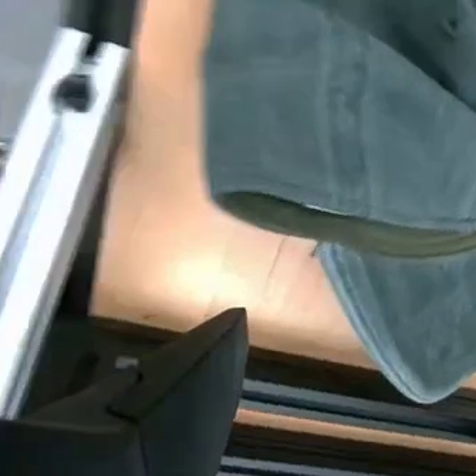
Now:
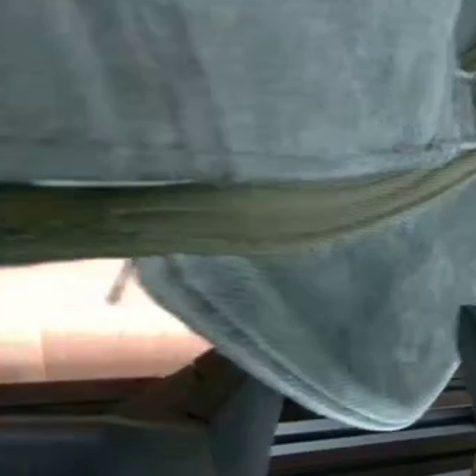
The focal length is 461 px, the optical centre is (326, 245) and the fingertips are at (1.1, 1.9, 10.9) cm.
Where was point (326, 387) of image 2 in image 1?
[385, 346]
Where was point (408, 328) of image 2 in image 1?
[436, 334]
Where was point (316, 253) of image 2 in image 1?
[392, 265]
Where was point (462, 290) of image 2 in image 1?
out of view
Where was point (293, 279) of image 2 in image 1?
[377, 275]
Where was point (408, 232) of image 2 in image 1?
[444, 270]
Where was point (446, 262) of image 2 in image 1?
[468, 297]
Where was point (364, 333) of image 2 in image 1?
[408, 324]
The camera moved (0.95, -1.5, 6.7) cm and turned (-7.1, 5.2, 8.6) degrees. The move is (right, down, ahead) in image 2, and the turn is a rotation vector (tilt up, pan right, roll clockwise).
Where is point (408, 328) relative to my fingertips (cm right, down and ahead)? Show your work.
Same point in image 1: (436, 334)
Lens distortion: small
Corrected for the turn = (436, 334) rotated by (7.1, -5.2, -8.6) degrees = (399, 261)
Disparity in y = 261 − 328 = -67 px
Pixels from centre = 261 − 245 = 16 px
Depth = (focal length × move down − pixels from centre × move ahead) ÷ disparity = (461 × (-1.5) − 16 × 6.7) ÷ (-67) = (-691.5 − 107.2) ÷ (-67) = -798.7 ÷ (-67) = 11.9 cm
Right of the camera = (x − centre x) × depth ÷ focal length = (408 − 326) × 11.9 ÷ 461 = 2.1 cm
Down from the camera = (y − centre y) × depth ÷ focal length = (328 − 245) × 11.9 ÷ 461 = 2.1 cm
Offset = (right, down, depth) − fingertips = (2.1, 2.1, 11.9) − (1.1, 1.9, 10.9) = (1.0, 0.2, 1.0) cm
Between the fingers? maybe
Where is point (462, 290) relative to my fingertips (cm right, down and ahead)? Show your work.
Same point in image 1: out of view, so can't triangulate
Depth by eye ≈ 12.6 cm
Right of the camera = (x − centre x) × depth ÷ focal length = (462 − 326) × 12.6 ÷ 461 = 3.7 cm
Down from the camera = (y − centre y) × depth ÷ focal length = (290 − 245) × 12.6 ÷ 461 = 1.2 cm
Offset = (right, down, depth) − fingertips = (3.7, 1.2, 12.6) − (1.1, 1.9, 10.9) = (2.6, -0.7, 1.7) cm
Between the fingers? no
